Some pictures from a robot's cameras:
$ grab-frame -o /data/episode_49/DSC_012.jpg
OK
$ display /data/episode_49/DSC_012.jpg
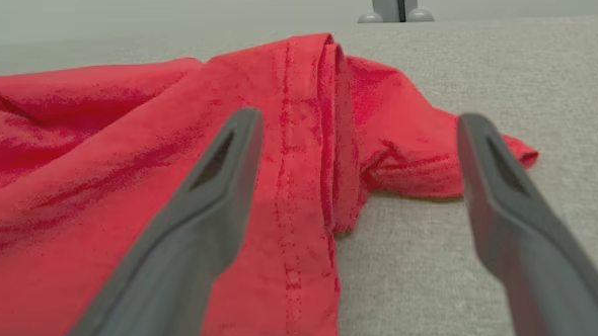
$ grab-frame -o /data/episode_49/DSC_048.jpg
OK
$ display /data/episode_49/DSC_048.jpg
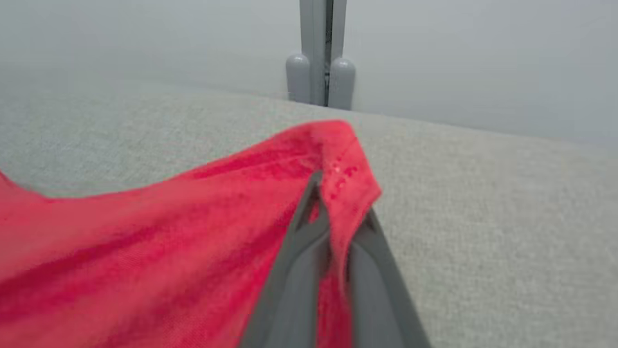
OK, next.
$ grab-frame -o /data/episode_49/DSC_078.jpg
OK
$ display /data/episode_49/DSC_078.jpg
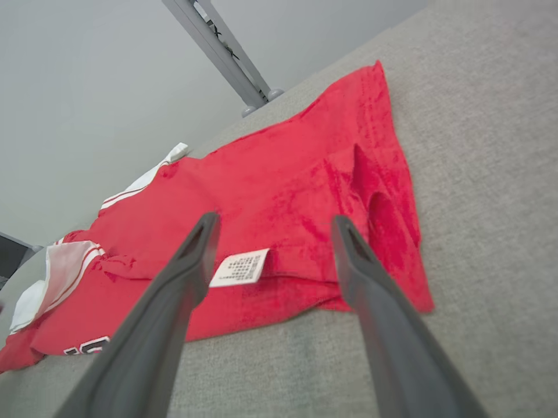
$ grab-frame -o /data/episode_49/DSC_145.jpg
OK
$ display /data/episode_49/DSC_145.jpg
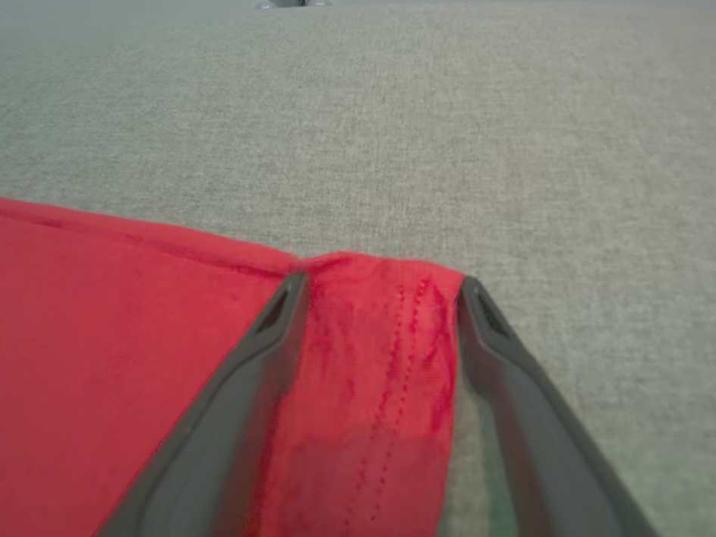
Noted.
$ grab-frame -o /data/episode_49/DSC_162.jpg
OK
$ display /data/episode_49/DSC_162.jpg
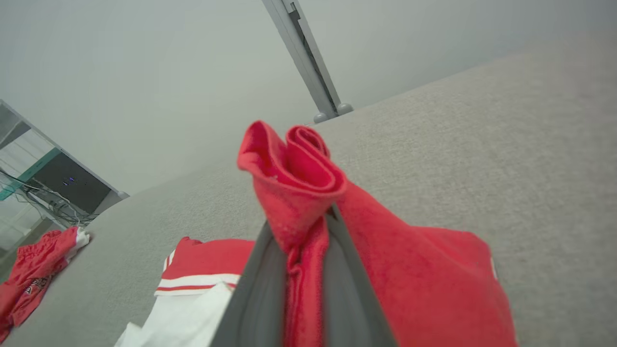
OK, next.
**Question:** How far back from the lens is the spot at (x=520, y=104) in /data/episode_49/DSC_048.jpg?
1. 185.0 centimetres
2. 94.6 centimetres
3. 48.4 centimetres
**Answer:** 3. 48.4 centimetres

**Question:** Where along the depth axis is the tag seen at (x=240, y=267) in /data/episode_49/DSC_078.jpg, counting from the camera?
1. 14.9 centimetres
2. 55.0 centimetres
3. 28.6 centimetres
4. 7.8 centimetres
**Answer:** 1. 14.9 centimetres

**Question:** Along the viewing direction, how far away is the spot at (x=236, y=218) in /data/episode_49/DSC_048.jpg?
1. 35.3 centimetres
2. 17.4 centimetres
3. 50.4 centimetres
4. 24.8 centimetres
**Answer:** 2. 17.4 centimetres

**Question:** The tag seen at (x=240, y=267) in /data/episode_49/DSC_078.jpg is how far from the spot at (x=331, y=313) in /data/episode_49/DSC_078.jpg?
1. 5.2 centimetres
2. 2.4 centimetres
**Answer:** 1. 5.2 centimetres

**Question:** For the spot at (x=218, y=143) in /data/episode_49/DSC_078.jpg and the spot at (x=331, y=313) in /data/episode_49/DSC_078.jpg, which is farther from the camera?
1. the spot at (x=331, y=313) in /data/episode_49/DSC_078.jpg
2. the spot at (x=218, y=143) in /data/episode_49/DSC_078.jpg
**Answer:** 2. the spot at (x=218, y=143) in /data/episode_49/DSC_078.jpg

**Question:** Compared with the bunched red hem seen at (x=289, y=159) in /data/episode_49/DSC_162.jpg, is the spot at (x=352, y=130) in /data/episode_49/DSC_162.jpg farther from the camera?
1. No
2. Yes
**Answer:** 2. Yes

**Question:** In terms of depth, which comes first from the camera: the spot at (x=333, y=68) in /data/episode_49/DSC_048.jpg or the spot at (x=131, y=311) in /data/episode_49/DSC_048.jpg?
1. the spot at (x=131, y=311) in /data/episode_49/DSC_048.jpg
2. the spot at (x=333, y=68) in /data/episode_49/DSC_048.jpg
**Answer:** 1. the spot at (x=131, y=311) in /data/episode_49/DSC_048.jpg

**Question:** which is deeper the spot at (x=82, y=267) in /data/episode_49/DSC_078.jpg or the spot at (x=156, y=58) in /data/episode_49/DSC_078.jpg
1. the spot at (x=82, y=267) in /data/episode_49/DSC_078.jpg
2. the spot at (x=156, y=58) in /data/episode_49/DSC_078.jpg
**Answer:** 2. the spot at (x=156, y=58) in /data/episode_49/DSC_078.jpg

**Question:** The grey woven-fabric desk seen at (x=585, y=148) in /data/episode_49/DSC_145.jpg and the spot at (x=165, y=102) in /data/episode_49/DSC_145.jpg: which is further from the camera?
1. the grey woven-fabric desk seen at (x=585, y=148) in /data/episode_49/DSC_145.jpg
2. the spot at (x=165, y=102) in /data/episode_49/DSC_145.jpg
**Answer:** 2. the spot at (x=165, y=102) in /data/episode_49/DSC_145.jpg

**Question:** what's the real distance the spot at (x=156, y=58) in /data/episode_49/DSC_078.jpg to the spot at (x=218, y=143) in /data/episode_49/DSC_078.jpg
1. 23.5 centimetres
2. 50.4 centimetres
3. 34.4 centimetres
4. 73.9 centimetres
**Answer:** 3. 34.4 centimetres

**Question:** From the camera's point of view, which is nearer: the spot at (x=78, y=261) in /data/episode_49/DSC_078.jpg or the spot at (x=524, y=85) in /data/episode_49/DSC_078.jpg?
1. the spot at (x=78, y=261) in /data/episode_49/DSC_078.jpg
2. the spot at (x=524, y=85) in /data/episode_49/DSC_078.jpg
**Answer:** 2. the spot at (x=524, y=85) in /data/episode_49/DSC_078.jpg

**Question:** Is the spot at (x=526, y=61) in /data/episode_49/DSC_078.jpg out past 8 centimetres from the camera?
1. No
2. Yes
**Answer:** 2. Yes

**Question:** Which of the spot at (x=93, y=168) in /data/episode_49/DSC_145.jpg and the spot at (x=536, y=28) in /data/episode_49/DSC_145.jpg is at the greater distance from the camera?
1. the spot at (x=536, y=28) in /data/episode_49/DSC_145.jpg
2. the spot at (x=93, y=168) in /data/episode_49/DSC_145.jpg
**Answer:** 1. the spot at (x=536, y=28) in /data/episode_49/DSC_145.jpg

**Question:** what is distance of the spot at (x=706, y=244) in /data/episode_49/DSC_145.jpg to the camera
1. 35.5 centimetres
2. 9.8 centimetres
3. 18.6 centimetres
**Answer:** 2. 9.8 centimetres

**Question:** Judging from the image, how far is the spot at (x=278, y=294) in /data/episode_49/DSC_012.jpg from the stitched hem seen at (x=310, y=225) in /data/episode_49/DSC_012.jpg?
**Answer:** 2.8 centimetres

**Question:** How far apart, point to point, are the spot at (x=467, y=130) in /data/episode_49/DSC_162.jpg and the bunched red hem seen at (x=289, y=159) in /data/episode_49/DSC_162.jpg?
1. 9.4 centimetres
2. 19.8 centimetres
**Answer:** 2. 19.8 centimetres

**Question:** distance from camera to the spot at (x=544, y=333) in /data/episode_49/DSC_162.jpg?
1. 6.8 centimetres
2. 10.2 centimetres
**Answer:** 2. 10.2 centimetres

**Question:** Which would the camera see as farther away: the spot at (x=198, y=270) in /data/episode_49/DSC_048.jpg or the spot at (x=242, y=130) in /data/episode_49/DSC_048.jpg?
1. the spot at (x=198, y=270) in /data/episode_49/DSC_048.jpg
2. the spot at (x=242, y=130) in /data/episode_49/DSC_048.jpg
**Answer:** 2. the spot at (x=242, y=130) in /data/episode_49/DSC_048.jpg

